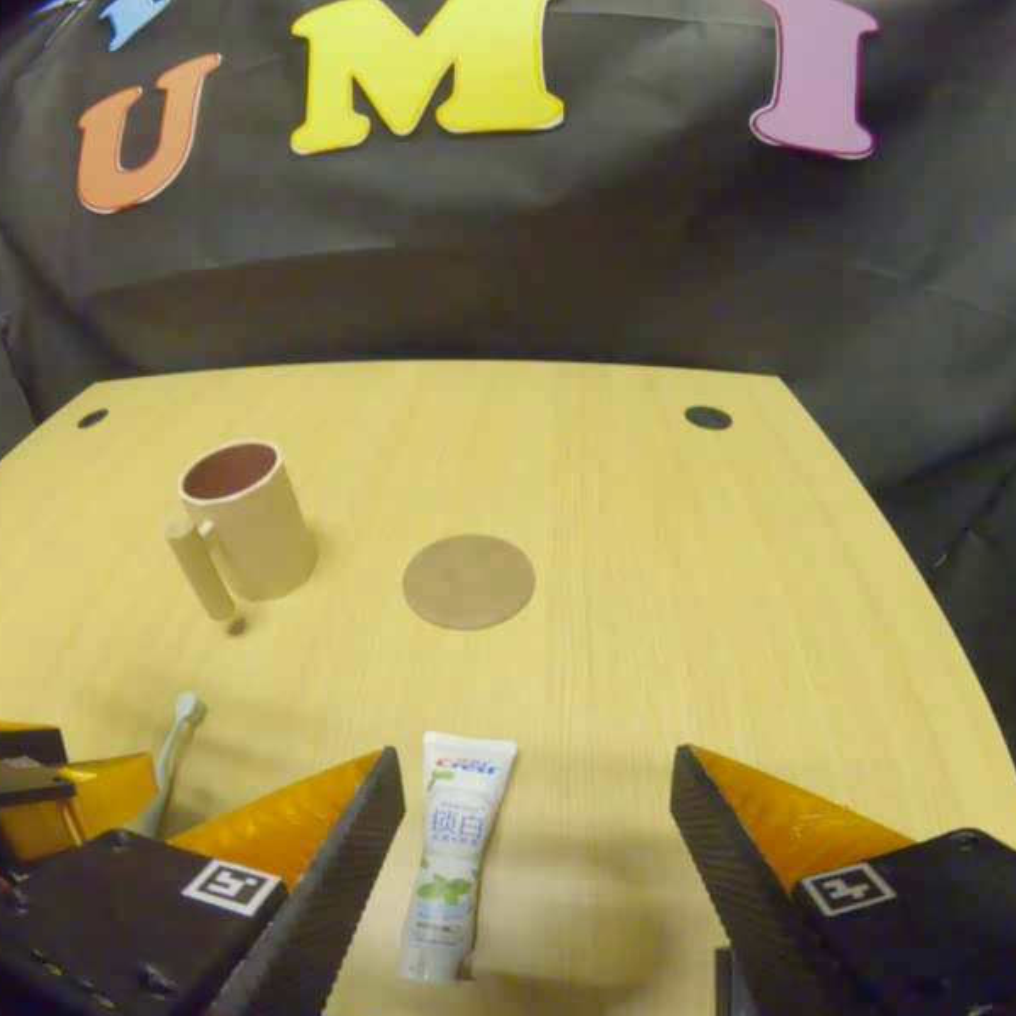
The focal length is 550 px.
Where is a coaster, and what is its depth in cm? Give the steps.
Location: (472, 579)
Endpoints: (402, 581), (535, 581)
Apparent span = 535 - 402 = 133 px
Physical span: about 9.3 cm
Depth = focal length * physical span / apparent span = 550 * 9.3 / 133 = 38.5 cm
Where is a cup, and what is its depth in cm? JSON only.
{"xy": [262, 528], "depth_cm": 32.5}
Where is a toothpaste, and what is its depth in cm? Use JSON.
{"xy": [465, 760], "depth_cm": 25.0}
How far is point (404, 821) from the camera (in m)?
0.233
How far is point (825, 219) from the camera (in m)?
0.539
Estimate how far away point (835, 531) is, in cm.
42.8
